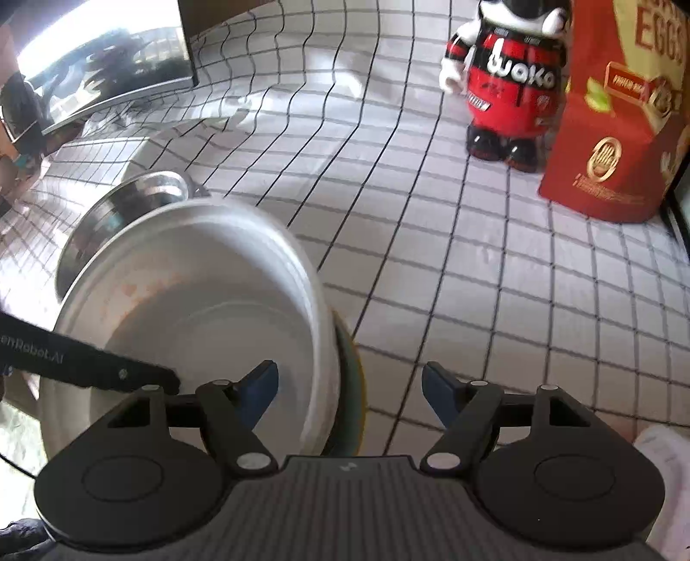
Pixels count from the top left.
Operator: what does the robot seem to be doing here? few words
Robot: handling a white dish
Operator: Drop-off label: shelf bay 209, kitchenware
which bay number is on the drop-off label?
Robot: The label says bay 209.
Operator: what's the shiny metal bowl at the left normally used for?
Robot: holding or mixing food
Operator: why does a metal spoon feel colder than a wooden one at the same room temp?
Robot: Metal conducts heat away from your hand faster than wood does.
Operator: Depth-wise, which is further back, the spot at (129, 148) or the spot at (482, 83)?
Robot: The spot at (129, 148)
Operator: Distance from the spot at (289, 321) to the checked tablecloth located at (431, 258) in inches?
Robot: Roughly 5.4 inches
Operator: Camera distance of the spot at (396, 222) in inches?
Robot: Roughly 10.6 inches
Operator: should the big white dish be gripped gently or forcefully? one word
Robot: Gently
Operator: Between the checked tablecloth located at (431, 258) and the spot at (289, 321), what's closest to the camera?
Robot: The spot at (289, 321)
